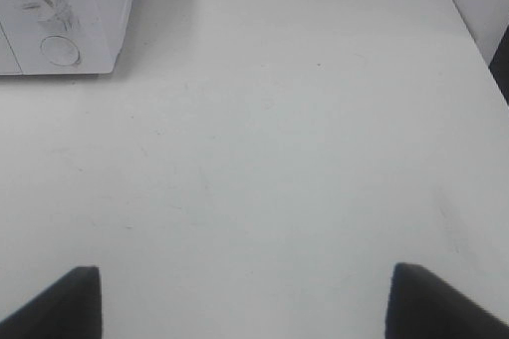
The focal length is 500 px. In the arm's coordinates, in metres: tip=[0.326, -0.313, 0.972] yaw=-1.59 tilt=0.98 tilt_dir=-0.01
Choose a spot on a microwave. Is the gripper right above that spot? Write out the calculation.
Microwave: pixel (9, 11)
Where the gripper would land: below the picture
Gap right in the picture ≈ -0.212 m
Gap up in the picture ≈ 0.343 m
Picture right, in the arm's axes = (cos(yaw), sin(yaw)) = (cos(-1.59), sin(-1.59)) = (-0.019, -1.000)
Picture up, in the arm's axes = (-sin(yaw), cos(yaw)) = (1.000, -0.019)
Move = gap right × picture right + gap up × picture up = -0.212 × (-0.019, -1.000) + 0.343 × (1.000, -0.019) = (0.347, 0.205) m
New position = tip + move = (0.326, -0.313) + (0.347, 0.205) = (0.673, -0.108) m
Length of the move = √(0.347² + 0.205²) = 0.403 m
Lined up (within 0.02 m)? 0.403 ≥ 0.02, so no
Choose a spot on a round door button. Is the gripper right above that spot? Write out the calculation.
Round door button: pixel (60, 50)
Where the gripper would land: below the picture
Gap right in the picture ≈ -0.178 m
Gap up in the picture ≈ 0.341 m
Picture right, in the arm's axes = (cos(yaw), sin(yaw)) = (cos(-1.59), sin(-1.59)) = (-0.019, -1.000)
Picture up, in the arm's axes = (-sin(yaw), cos(yaw)) = (1.000, -0.019)
Move = gap right × picture right + gap up × picture up = -0.178 × (-0.019, -1.000) + 0.341 × (1.000, -0.019) = (0.344, 0.172) m
New position = tip + move = (0.326, -0.313) + (0.344, 0.172) = (0.670, -0.141) m
Length of the move = √(0.344² + 0.172²) = 0.385 m
Lined up (within 0.02 m)? 0.385 ≥ 0.02, so no
